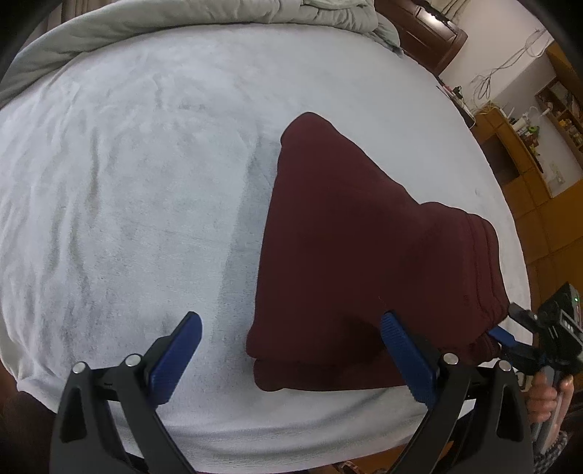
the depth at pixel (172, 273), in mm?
138 millimeters.

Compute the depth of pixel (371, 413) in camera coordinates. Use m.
0.142 meters.

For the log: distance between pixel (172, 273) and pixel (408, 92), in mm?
806 millimeters.

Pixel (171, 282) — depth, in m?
0.136 meters.

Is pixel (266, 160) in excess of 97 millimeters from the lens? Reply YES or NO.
YES.

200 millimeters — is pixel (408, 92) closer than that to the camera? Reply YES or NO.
NO.

